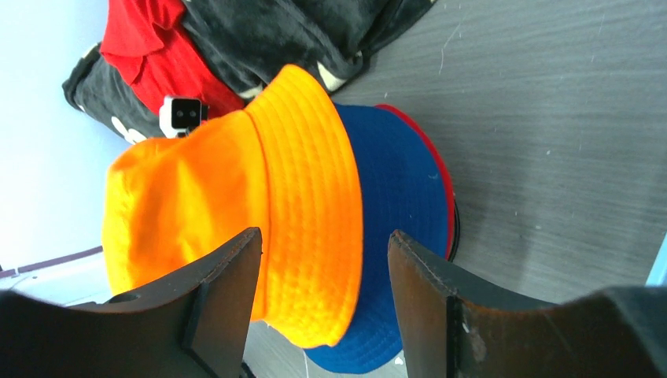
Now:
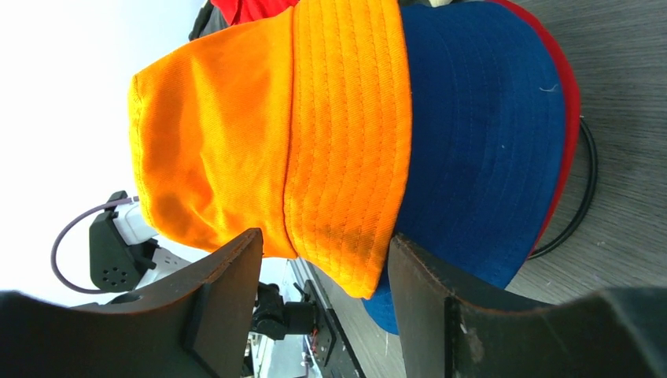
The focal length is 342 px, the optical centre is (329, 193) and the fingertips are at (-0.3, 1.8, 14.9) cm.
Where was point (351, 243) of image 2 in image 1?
[326, 302]
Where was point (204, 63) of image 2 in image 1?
[188, 165]
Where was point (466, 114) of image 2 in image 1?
[384, 194]
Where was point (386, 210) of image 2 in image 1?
[352, 276]
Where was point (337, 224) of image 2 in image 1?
[314, 289]
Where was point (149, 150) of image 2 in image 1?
[135, 240]
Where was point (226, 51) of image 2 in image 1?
[205, 154]
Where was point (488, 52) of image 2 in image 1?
[391, 149]
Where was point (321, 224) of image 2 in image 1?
[301, 290]
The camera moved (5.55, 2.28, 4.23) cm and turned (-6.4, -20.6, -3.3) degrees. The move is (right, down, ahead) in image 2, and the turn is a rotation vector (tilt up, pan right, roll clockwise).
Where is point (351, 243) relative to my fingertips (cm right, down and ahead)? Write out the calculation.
Same point in image 1: (326, 302)
Lens distortion: small
With the camera's turn undone = (326, 302) rotated by (6.4, 20.6, 3.3) degrees = (447, 269)
Shift in x = 447 - 351 = 96 px
Pixels from centre = 447 - 329 = 118 px
Depth = (focal length * move right - pixels from centre * move ahead) / shift = (342 * 5.55 - 118 * 4.23) / 96 = (1898.1 - 499.14) / 96 = 1398.96 / 96 = 14.6 cm
Right of the camera = (x - centre x) * depth / focal length = (351 - 329) * 14.6 / 342 = 0.9 cm
Down from the camera = (y - centre y) * depth / focal length = (243 - 193) * 14.6 / 342 = 2.1 cm
Offset = (right, down, depth) - fingertips = (0.9, 2.1, 14.6) - (-0.3, 1.8, 14.9) = (1.2, 0.3, -0.3) cm
Would closing now pinch that exact spot? yes
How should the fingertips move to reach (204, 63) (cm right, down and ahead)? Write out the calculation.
Same point in image 1: (188, 165)
Lens distortion: small
With the camera's turn undone = (188, 165) rotated by (6.4, 20.6, 3.3) degrees = (320, 125)
Shift in x = 320 - 204 = 116 px
Pixels from centre = 320 - 329 = -9 px
Depth = (focal length * move right - pixels from centre * move ahead) / shift = (342 * 5.55 - (-9) * 4.23) / 116 = (1898.1 - (-38.07)) / 116 = 1936.17 / 116 = 16.7 cm
Right of the camera = (x - centre x) * depth / focal length = (204 - 329) * 16.7 / 342 = -6.1 cm
Down from the camera = (y - centre y) * depth / focal length = (63 - 193) * 16.7 / 342 = -6.3 cm
Offset = (right, down, depth) - fingertips = (-6.1, -6.3, 16.7) - (-0.3, 1.8, 14.9) = (-5.8, -8.1, 1.8) cm
Would closing now pinch that exact spot? no
